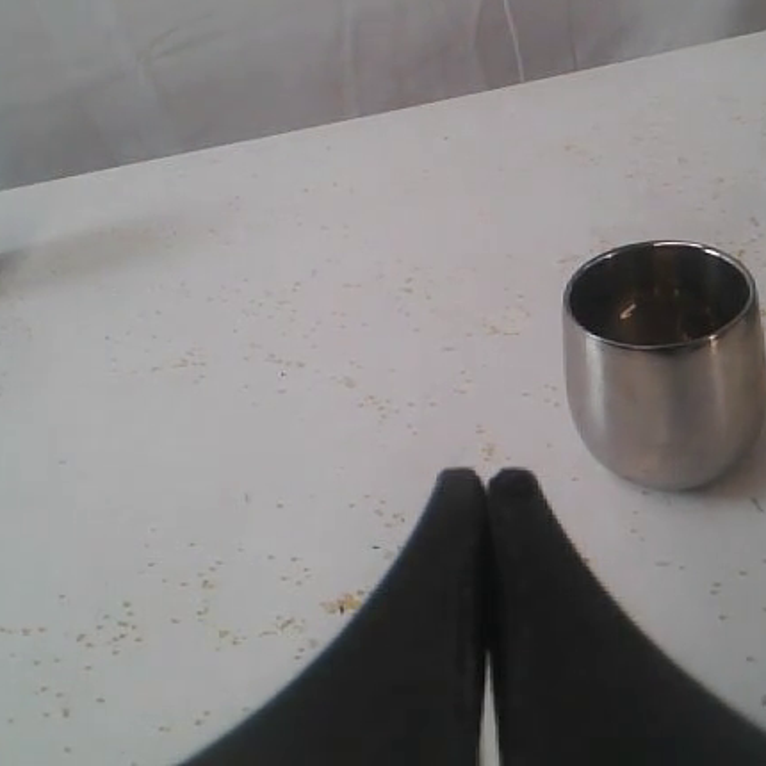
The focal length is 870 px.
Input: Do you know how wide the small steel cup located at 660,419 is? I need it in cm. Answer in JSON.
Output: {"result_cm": 6.8}
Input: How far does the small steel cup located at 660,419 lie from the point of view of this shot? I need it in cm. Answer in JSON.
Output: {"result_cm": 29.5}
